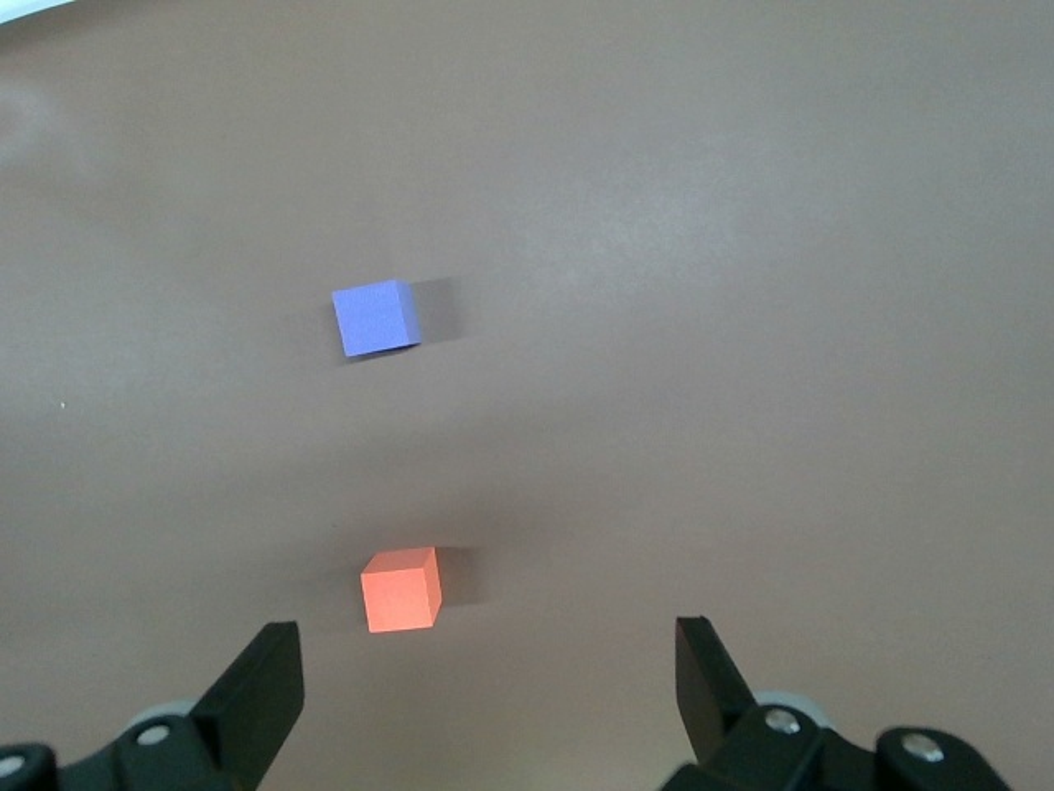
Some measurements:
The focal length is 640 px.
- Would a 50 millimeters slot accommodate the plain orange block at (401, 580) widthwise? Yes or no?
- no
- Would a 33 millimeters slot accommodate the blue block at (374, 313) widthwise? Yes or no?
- no
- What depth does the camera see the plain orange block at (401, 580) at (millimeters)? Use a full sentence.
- The range from the camera to the plain orange block at (401, 580) is 608 millimeters.
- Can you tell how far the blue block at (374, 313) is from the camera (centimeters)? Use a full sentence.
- From where the picture was taken, the blue block at (374, 313) is about 57.6 centimeters away.
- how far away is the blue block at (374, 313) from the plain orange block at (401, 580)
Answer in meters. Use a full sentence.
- As the crow flies, the plain orange block at (401, 580) to the blue block at (374, 313) is 0.253 meters.
